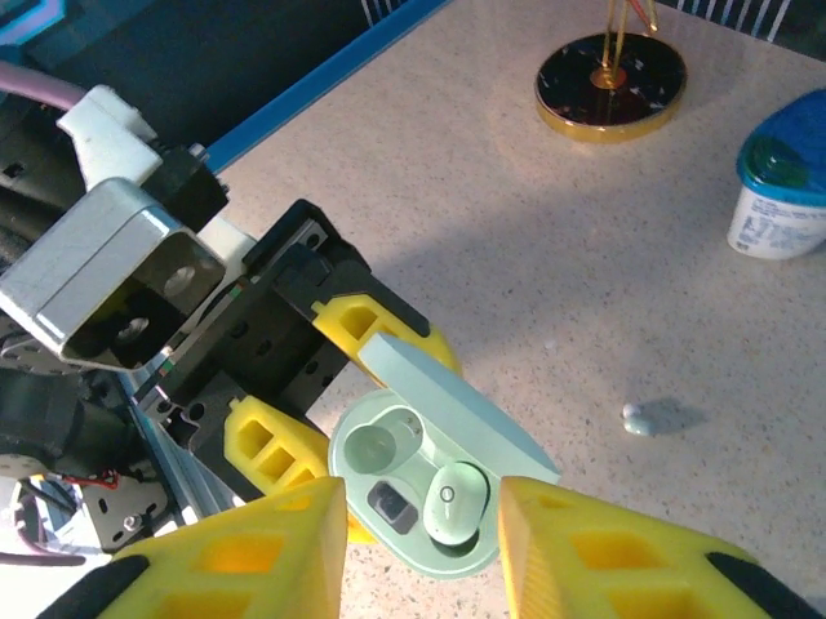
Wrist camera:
Q1. I need the approach-axis distance from the fingertips to the earbud at (457, 497). I need it in centimetres. Tell me briefly.
A1. I'd say 3.1 centimetres.

Q2. If I wanted my jaws lined up with the earbud at (457, 497), how far would I slide sideways (centimetres)? Tell me briefly.
A2. Just about 1.0 centimetres right.

